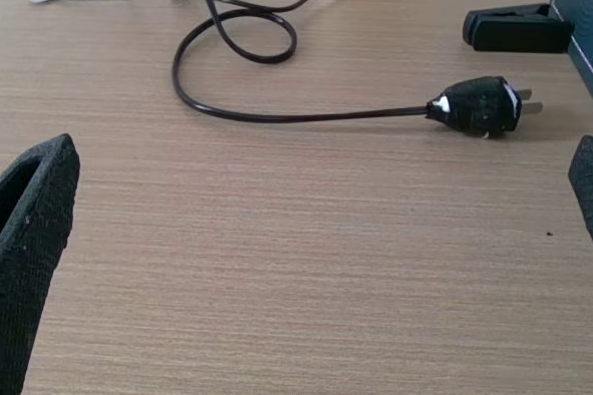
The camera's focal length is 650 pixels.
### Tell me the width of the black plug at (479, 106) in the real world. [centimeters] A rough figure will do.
3 centimeters

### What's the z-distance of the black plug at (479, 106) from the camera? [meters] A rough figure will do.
0.30 meters

